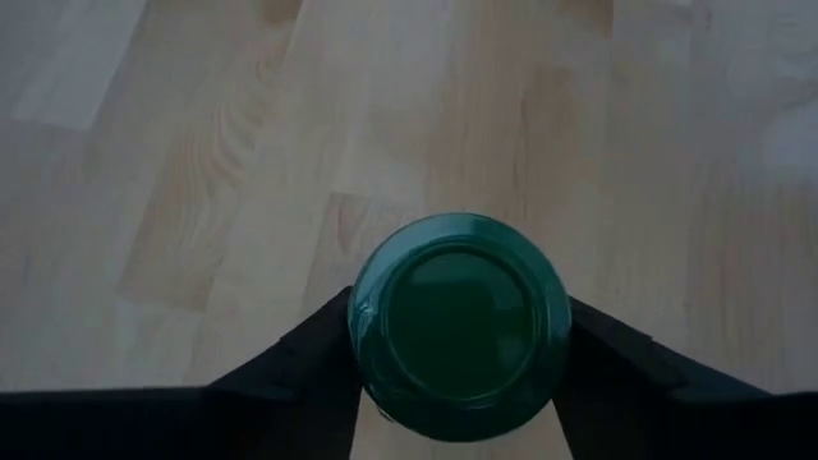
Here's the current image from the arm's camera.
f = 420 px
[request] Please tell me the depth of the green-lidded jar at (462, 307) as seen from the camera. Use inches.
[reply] 3
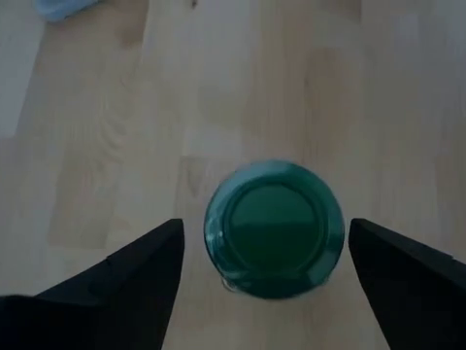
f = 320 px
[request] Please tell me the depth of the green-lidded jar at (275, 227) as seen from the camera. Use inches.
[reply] 4
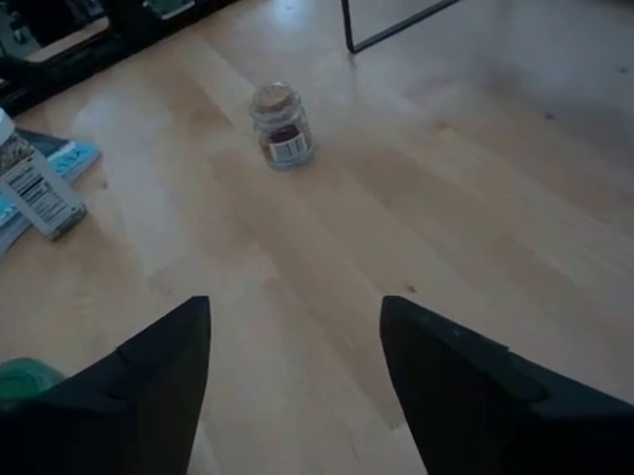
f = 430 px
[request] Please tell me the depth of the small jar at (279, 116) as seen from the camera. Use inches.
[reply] 12
